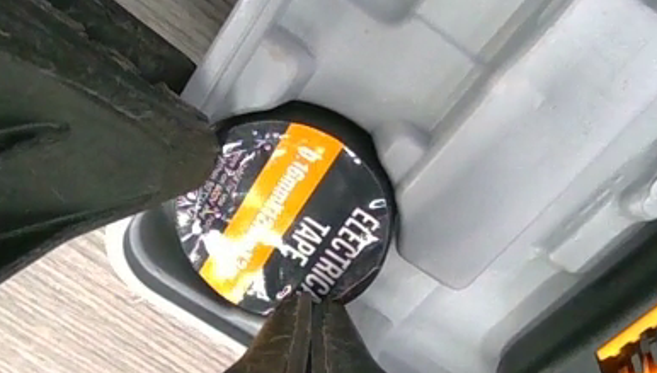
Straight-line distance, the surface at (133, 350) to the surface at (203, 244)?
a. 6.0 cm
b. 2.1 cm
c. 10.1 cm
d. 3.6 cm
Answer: a. 6.0 cm
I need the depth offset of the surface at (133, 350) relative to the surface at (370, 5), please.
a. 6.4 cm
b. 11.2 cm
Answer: a. 6.4 cm
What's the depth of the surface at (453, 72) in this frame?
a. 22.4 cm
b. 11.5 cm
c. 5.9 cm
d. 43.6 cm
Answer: b. 11.5 cm
